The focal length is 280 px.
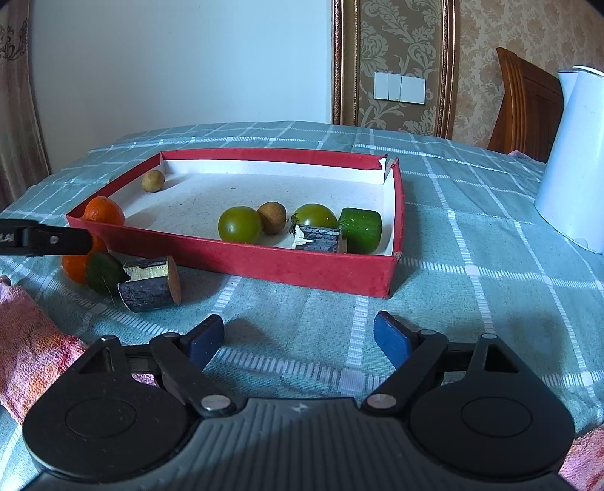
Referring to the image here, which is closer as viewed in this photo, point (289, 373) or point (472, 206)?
point (289, 373)

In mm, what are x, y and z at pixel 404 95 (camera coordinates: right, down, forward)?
(329, -492, 750)

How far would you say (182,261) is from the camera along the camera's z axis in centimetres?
20.1

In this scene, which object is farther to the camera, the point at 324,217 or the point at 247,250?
the point at 324,217

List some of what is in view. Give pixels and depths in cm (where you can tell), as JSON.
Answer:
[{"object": "white kettle", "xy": [574, 162]}, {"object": "dark green fruit", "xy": [103, 273], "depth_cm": 17.0}, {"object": "shallow tray", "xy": [264, 264], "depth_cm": 18.0}, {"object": "pink towel", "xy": [30, 340]}]

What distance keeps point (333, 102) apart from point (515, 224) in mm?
677

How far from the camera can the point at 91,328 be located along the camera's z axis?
0.152 meters

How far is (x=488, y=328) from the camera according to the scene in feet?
0.498

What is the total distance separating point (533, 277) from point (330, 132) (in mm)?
462

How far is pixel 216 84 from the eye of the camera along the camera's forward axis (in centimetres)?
78.9

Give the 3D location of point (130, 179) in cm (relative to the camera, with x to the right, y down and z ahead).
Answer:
(-21.9, -9.3, 31.1)

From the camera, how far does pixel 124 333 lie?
0.151m

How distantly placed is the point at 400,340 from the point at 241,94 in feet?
3.054

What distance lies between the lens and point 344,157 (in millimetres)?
313

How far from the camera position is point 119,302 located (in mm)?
173

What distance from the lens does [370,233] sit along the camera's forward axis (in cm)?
19.7

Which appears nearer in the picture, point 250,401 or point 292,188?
point 250,401

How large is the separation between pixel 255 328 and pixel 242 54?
0.901 metres
